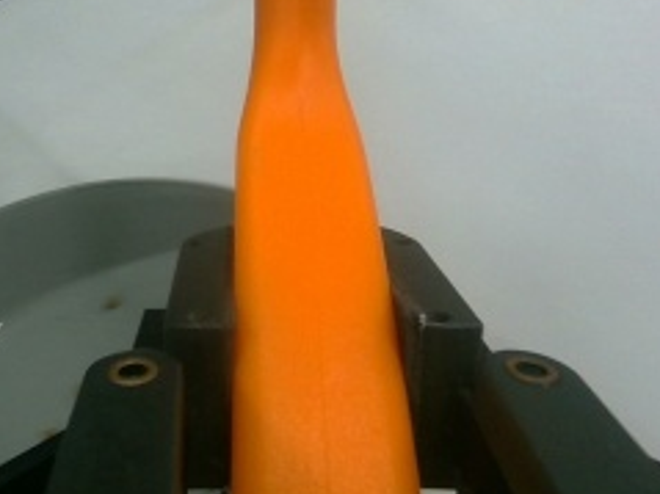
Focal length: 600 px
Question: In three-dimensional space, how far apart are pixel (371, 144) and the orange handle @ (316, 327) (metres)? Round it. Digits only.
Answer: 0.19

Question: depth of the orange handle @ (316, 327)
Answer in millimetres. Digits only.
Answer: 83

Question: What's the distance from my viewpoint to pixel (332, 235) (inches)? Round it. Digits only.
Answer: 4

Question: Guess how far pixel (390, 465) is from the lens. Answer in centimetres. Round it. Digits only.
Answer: 7

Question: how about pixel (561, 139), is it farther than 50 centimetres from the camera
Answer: No

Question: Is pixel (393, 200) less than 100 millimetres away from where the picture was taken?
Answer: No

